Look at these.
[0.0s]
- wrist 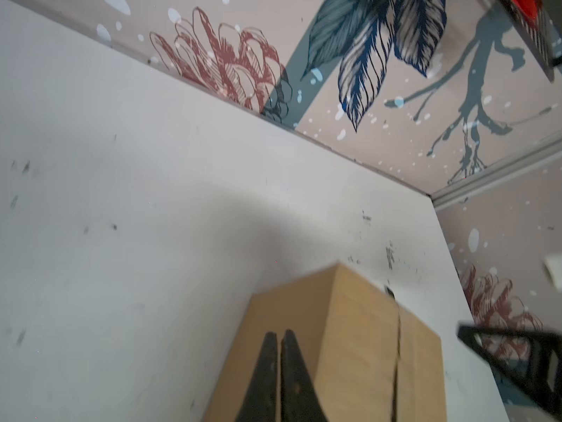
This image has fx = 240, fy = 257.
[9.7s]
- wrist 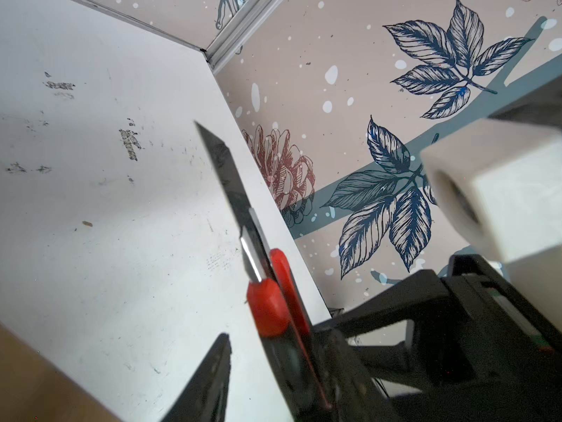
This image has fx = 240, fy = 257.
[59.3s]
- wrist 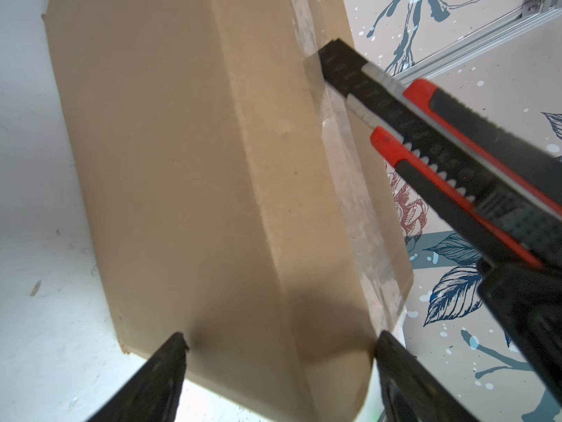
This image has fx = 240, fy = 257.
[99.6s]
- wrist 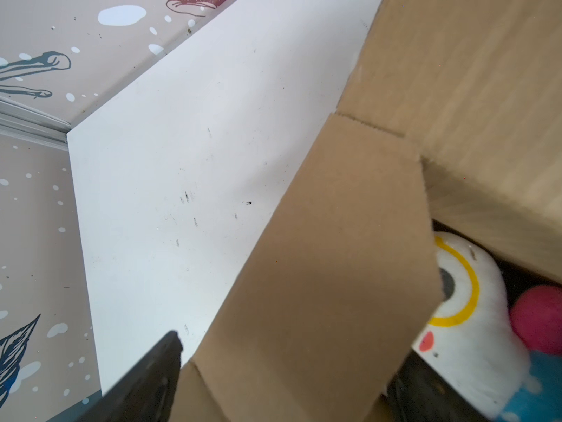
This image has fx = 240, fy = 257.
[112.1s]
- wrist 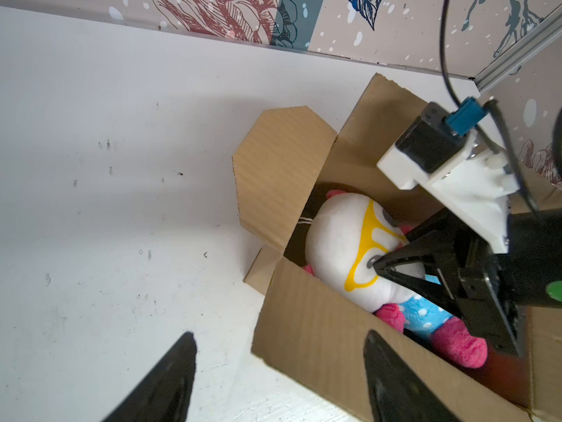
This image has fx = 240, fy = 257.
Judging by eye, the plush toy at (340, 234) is 23.6 cm from the camera.
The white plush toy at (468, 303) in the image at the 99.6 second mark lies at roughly 14.2 cm from the camera.
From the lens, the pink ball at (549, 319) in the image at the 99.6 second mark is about 13.0 cm away.
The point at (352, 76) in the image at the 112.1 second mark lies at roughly 51.9 cm from the camera.
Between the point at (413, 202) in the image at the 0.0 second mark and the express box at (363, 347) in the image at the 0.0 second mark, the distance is 61.6 cm.
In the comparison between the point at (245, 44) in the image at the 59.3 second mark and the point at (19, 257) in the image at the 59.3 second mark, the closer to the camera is the point at (245, 44) in the image at the 59.3 second mark.
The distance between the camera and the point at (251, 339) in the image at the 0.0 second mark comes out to 25.0 cm.
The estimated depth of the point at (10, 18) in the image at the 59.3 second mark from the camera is 15.0 cm.
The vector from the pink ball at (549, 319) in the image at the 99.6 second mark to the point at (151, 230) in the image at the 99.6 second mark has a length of 40.3 cm.
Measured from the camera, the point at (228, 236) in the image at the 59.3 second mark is 7.3 cm away.
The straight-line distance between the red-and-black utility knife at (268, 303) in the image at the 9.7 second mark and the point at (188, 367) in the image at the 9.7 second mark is 27.2 cm.
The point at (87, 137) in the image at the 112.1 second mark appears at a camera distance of 31.1 cm.
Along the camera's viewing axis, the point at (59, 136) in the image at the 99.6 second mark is 45.9 cm out.
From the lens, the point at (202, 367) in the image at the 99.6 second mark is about 11.1 cm away.
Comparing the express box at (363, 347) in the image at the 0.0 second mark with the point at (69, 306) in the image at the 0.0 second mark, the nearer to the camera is the express box at (363, 347) in the image at the 0.0 second mark.
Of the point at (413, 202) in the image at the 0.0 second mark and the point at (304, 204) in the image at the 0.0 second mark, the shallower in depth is the point at (304, 204) in the image at the 0.0 second mark.
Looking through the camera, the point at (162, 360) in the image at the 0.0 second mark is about 24.1 cm away.
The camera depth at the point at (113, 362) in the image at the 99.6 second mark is 36.0 cm.
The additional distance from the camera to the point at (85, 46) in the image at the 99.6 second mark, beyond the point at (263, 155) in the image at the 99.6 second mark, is 6.4 cm.
